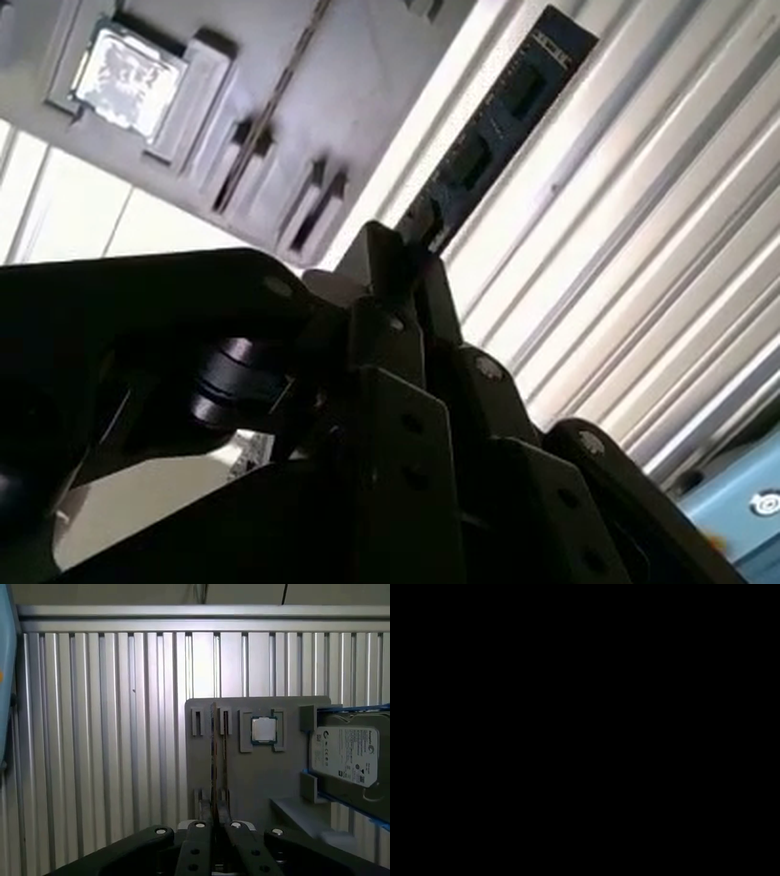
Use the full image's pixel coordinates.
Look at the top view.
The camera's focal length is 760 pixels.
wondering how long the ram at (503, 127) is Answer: It measures roughly 2 inches.
